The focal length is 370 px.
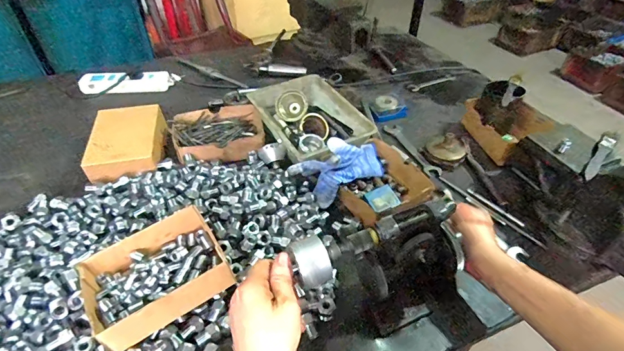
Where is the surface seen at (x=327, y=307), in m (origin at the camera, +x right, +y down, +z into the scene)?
(0.020, 0.169, 0.467)

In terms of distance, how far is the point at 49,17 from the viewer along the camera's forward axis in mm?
1860

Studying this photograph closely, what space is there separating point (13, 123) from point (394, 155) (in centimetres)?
83.2

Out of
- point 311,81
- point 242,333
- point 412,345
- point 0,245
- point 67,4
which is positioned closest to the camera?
point 242,333

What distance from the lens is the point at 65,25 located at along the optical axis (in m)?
1.90

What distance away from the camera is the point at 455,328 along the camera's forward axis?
1.565 feet

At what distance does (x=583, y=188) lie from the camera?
544 millimetres

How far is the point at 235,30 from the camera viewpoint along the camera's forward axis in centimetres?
196.5

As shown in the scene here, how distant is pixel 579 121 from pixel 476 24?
2.867ft

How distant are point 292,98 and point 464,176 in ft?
1.29

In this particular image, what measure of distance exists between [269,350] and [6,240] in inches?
19.56

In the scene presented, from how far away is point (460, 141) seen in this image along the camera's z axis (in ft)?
2.41

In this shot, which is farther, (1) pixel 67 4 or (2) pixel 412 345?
(1) pixel 67 4

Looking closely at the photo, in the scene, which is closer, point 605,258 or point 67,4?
point 605,258

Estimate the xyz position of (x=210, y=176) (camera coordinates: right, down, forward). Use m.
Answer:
(-0.176, 0.002, 0.635)

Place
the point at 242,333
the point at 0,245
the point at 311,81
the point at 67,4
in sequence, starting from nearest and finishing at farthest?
1. the point at 242,333
2. the point at 0,245
3. the point at 311,81
4. the point at 67,4

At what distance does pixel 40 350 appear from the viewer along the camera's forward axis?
0.43 metres

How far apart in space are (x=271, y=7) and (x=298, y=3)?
50.19 inches

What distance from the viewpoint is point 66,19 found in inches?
74.19

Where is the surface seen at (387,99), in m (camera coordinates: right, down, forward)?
(0.176, -0.178, 0.851)

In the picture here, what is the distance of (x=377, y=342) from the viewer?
1.542 ft

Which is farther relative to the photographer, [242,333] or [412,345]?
[412,345]

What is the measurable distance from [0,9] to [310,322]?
224.4 centimetres
